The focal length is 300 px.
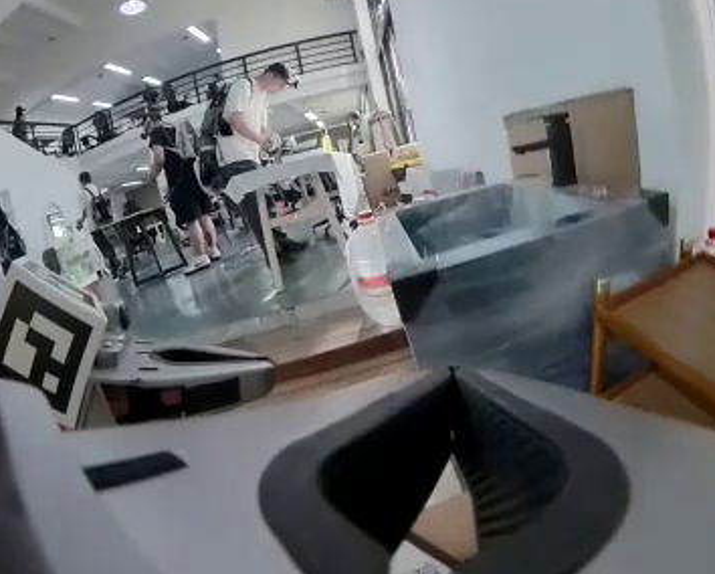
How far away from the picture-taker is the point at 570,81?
517 millimetres

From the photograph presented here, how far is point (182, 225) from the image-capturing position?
10.981 feet

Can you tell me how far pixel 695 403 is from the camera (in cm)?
34.9

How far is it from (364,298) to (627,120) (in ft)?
4.23

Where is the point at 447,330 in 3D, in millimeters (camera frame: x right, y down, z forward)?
(123, 64, 427)

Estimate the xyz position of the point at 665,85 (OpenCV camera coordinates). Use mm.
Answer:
(513, -334, 275)

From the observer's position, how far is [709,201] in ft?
1.12

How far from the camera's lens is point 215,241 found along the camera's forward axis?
3587 mm

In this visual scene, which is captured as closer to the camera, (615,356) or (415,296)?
(415,296)

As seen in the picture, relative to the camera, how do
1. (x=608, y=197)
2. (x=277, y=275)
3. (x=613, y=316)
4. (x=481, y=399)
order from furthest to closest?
(x=277, y=275) > (x=608, y=197) > (x=613, y=316) > (x=481, y=399)

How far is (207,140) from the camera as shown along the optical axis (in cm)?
242.3

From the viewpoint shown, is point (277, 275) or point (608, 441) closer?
point (608, 441)

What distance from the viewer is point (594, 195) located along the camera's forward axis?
0.46 m

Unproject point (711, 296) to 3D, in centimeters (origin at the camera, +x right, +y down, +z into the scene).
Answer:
(53.0, 4.9, 27.8)

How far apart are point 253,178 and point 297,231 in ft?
5.19

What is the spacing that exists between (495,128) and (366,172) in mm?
2113

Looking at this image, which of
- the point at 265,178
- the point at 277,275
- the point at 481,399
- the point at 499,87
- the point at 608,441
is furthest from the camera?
the point at 277,275

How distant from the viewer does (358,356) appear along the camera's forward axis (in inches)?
59.09

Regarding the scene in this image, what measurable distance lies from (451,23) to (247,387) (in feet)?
5.34

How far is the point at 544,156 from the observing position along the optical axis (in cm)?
73.7

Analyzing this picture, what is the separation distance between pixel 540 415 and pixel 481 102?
1375mm

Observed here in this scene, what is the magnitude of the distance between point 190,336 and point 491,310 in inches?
79.59

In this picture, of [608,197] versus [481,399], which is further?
[608,197]
